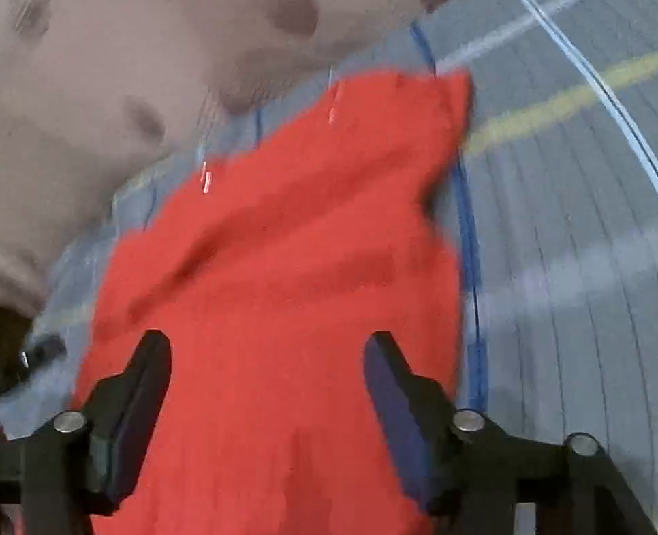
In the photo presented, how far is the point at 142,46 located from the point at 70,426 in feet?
1.571

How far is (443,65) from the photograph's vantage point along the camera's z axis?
11.90 inches

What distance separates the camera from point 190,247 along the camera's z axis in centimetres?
33.5

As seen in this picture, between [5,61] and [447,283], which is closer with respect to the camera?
[447,283]

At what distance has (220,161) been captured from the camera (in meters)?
0.459

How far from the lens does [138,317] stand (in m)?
0.366

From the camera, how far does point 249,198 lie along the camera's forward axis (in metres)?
0.313

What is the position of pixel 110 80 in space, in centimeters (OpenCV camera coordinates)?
(-28.3, -24.6, 45.7)

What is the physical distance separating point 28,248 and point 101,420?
93.8 cm

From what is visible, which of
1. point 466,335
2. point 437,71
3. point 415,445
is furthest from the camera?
point 437,71

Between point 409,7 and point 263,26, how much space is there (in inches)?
5.95

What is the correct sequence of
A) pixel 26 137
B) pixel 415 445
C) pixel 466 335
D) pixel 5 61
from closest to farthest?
pixel 415 445
pixel 466 335
pixel 5 61
pixel 26 137

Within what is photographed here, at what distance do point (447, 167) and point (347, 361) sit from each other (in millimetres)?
127

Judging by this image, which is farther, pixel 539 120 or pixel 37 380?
pixel 37 380

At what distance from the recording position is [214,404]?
0.783 feet

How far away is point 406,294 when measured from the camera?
0.662ft

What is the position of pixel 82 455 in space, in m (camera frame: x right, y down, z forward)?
(-0.047, 0.039, 0.067)

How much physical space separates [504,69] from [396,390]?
256 mm

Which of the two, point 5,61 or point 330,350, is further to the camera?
point 5,61

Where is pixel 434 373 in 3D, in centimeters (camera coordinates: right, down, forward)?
(4.5, 4.4, 16.9)

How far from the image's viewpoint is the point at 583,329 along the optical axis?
14.5cm

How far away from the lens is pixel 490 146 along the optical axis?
0.758 feet

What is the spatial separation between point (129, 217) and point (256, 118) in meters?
0.264
